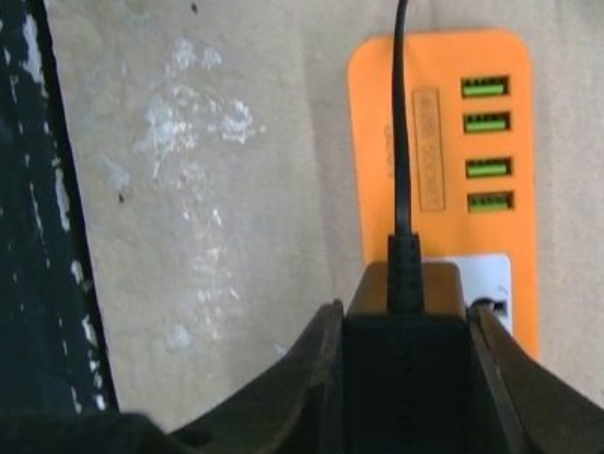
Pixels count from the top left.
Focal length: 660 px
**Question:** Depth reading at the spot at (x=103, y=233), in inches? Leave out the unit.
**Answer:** 8.8

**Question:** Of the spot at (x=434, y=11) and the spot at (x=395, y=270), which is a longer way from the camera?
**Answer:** spot at (x=434, y=11)

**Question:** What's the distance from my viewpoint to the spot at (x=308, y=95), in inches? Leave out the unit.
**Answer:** 8.0

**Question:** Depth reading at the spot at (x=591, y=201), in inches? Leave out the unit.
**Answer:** 7.9

